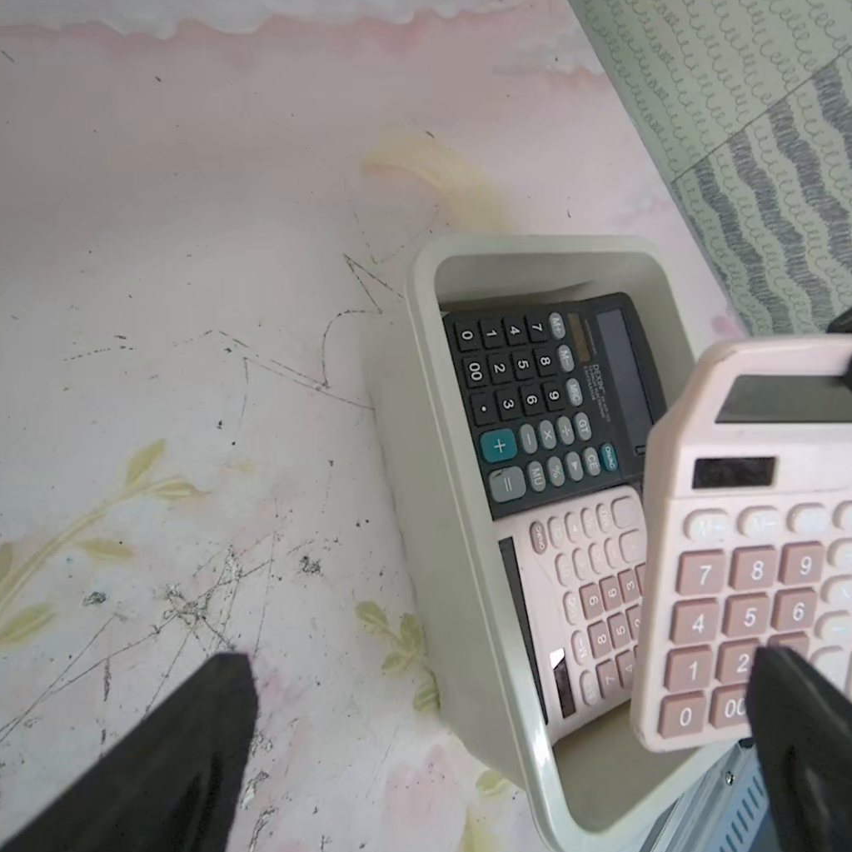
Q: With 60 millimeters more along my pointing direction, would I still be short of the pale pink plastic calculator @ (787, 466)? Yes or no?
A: yes
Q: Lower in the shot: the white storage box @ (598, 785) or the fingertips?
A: The white storage box @ (598, 785) is lower in the shot.
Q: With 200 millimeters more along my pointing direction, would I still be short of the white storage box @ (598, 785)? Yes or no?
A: no
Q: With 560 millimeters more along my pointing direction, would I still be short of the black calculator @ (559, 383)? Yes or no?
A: no
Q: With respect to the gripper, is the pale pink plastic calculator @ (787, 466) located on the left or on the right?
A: Right, no doubt.
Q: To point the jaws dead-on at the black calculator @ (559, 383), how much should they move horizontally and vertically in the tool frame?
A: It's 0.037 meters right and 0.086 meters down.
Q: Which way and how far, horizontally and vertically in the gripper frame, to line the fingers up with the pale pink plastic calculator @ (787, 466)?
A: Shift 0.099 meters right and 0.029 meters down.
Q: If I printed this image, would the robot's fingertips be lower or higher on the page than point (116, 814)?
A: The robot's fingertips are higher in the image.
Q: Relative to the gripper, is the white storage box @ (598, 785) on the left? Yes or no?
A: no
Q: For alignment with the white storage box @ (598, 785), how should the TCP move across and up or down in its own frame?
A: Go 0.050 meters right and 0.224 meters down.
